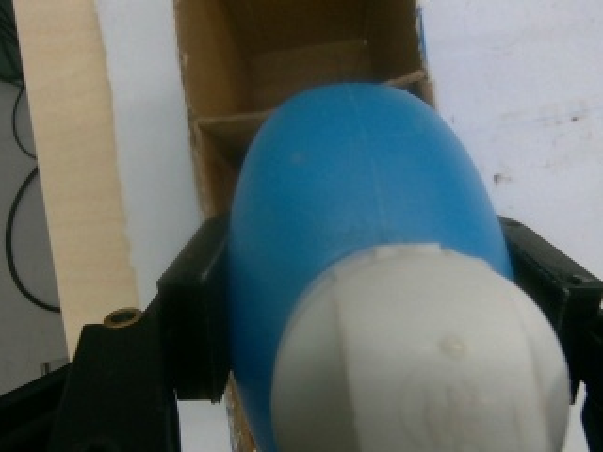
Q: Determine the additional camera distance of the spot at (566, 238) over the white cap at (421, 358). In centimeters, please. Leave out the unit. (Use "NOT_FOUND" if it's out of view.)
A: 25.6
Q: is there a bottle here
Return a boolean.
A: True
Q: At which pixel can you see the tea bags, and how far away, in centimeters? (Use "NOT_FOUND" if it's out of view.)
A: NOT_FOUND
